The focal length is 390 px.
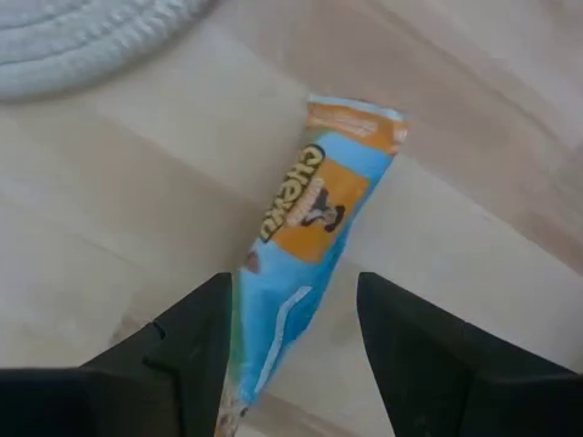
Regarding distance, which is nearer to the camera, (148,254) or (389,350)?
(389,350)

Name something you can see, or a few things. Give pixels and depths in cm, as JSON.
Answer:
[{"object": "orange-and-blue granola bar", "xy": [318, 231], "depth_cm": 12.1}]

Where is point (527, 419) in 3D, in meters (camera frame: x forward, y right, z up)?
(0.051, 0.029, -0.025)

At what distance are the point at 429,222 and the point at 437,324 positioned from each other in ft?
0.279

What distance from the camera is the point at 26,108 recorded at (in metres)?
0.126

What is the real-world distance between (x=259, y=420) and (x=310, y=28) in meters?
0.157

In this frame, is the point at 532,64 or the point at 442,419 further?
the point at 532,64

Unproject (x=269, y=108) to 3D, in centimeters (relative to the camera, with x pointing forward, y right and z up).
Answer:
(13.7, -0.8, 3.8)

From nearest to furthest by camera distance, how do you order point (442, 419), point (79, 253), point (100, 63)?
point (442, 419), point (100, 63), point (79, 253)

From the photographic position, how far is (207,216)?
0.471ft

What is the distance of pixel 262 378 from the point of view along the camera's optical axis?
13.3 centimetres

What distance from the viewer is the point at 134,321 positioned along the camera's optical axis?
151 mm

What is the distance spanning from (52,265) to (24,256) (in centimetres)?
1.0

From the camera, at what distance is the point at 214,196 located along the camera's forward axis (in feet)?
0.466

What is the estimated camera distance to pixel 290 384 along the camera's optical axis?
0.167m

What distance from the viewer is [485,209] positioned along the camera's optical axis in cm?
15.8

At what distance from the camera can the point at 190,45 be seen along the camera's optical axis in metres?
0.128

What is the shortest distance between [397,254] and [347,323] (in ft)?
0.113
